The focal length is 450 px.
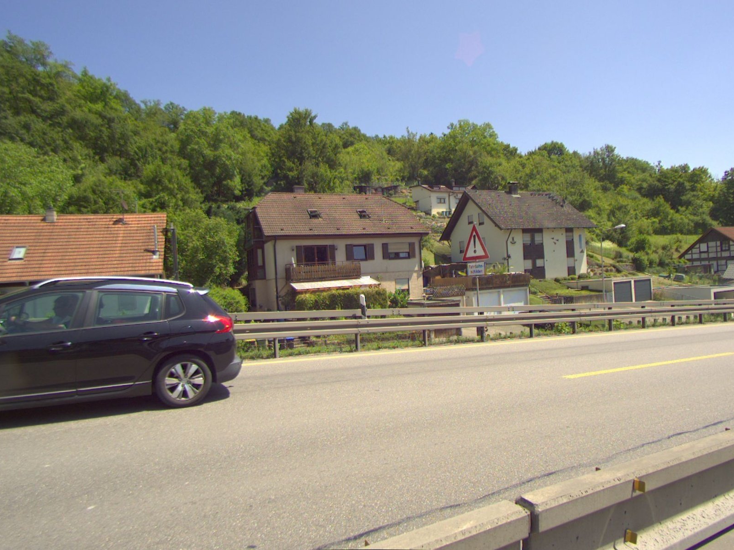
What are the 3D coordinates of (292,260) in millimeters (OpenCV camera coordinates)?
(-5040, -972, 30880)

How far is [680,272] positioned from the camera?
58.5m

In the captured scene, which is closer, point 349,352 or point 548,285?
point 349,352

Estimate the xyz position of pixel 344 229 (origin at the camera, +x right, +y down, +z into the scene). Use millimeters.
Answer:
(-1621, -3268, 33599)

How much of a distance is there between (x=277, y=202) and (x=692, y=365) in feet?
100

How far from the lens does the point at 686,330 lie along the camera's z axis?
13.9 m

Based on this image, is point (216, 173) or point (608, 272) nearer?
point (608, 272)

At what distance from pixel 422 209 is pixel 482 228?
1111 inches

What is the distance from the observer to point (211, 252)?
32.9m

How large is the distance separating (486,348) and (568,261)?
1841 inches

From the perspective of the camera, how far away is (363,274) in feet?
108

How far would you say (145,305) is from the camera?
617 centimetres

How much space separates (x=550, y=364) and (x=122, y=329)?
6.84 meters

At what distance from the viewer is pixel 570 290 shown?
40764 millimetres

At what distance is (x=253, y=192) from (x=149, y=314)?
73407mm

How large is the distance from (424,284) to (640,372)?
3336 cm

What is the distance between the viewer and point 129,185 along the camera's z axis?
4717 cm

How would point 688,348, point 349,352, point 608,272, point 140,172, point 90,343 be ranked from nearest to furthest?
point 90,343, point 349,352, point 688,348, point 140,172, point 608,272

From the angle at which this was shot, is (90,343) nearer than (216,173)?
Yes

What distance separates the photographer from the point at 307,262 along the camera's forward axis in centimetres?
3123

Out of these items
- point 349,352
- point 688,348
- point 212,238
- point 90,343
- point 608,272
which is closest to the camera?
point 90,343

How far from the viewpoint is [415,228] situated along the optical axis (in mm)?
35779

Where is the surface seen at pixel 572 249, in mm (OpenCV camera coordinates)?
(23940, -2920, 52204)
